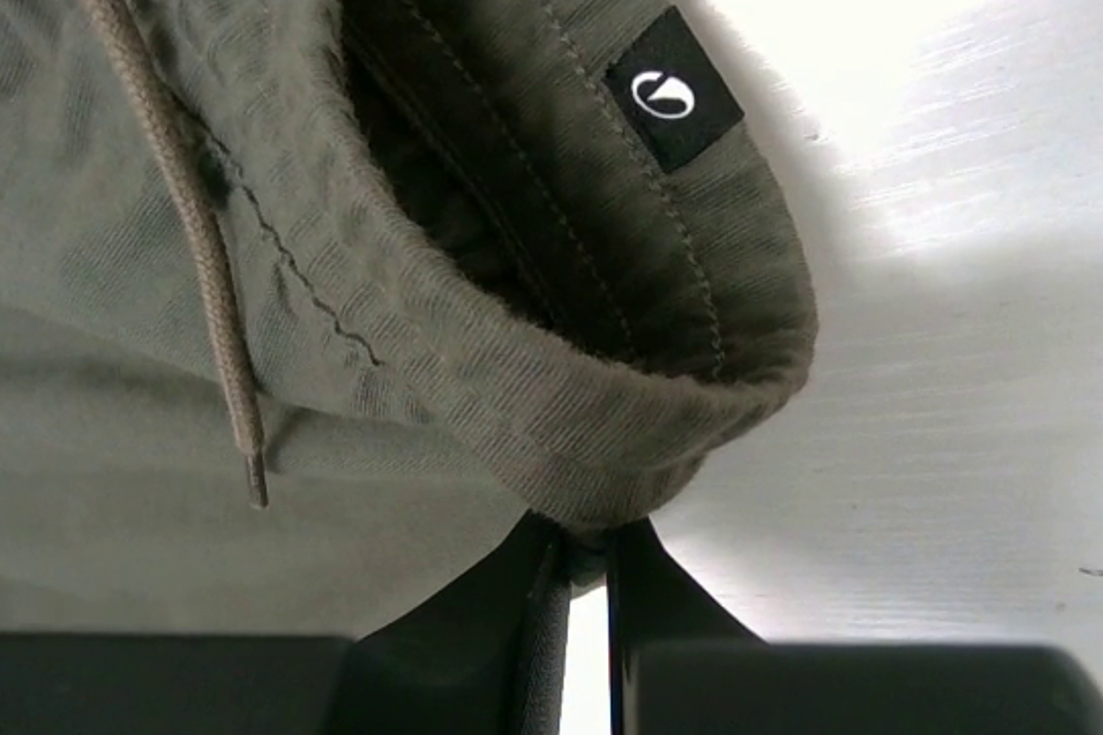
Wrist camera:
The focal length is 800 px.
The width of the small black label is 0.6 inches.
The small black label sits 4.5 inches from the camera.
